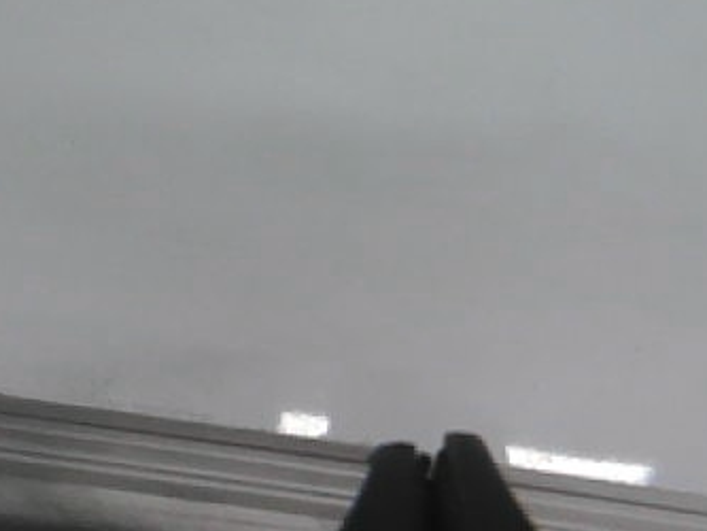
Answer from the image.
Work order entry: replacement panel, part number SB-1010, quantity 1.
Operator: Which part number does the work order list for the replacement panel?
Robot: The work order lists part number SB-1010.
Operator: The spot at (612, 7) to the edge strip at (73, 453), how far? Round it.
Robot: 11 centimetres
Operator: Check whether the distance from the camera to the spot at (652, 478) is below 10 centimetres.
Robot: Nope
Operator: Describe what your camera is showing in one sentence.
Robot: A mostly plain grey surface fills the view, with a ridged strip along the bottom, two bright white patches near it, and two dark gripper fingertips at the lower edge.
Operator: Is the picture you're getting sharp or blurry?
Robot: It's rather blurry, with soft edges and little fine detail.
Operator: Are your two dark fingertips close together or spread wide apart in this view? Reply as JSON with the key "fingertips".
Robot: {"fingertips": "close together"}
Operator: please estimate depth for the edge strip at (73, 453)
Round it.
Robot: 17 centimetres
